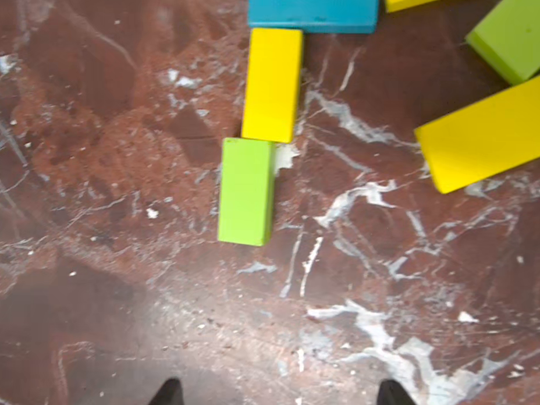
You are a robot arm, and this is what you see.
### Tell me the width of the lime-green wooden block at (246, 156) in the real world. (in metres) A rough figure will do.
0.03 m

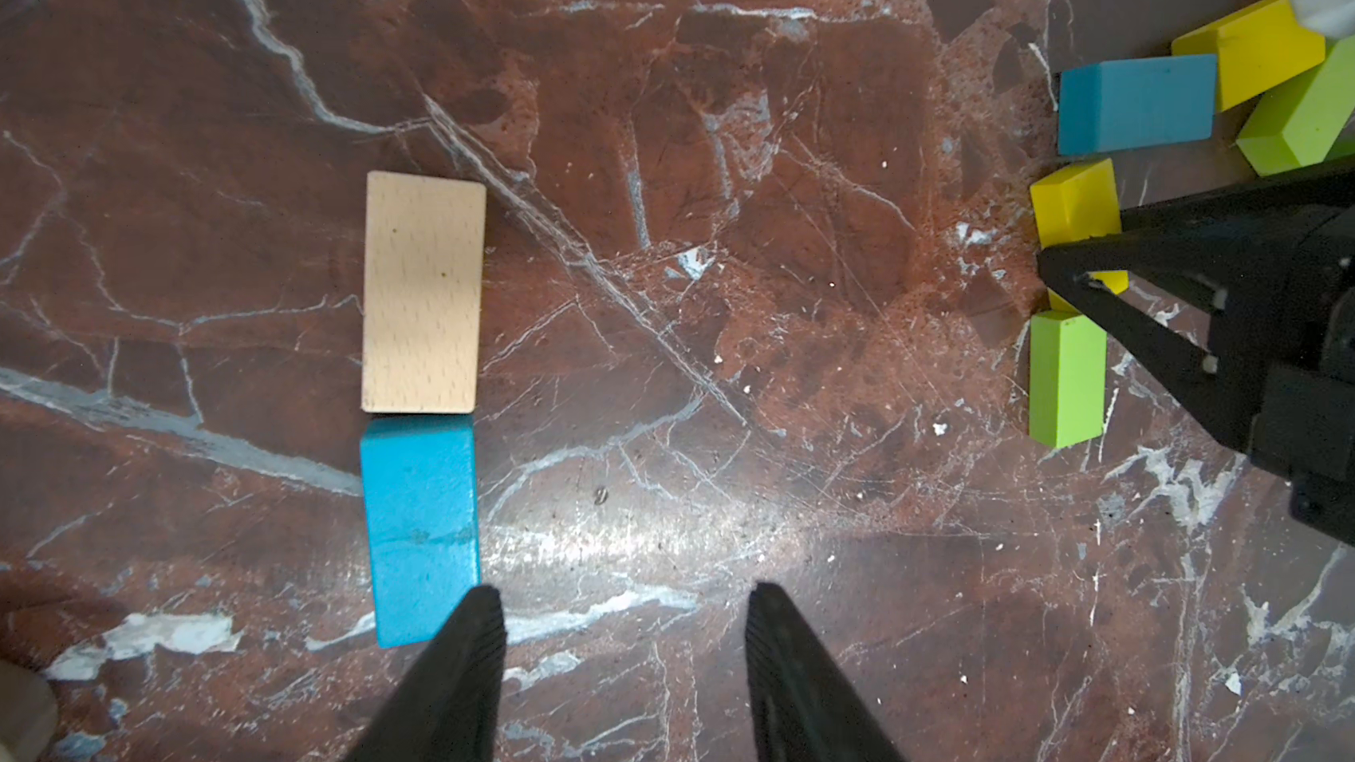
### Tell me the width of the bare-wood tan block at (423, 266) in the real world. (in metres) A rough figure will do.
0.03 m

